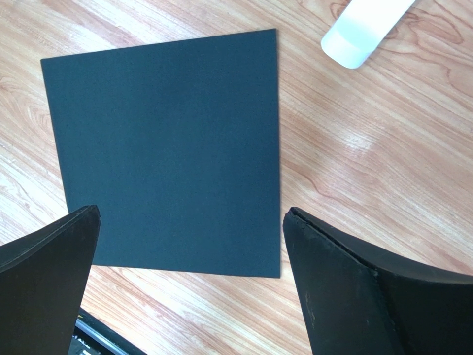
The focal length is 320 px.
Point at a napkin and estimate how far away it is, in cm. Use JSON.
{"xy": [168, 147], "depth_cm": 26.7}
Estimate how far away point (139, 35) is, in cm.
24.9
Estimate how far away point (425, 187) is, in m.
0.226
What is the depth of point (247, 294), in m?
0.288
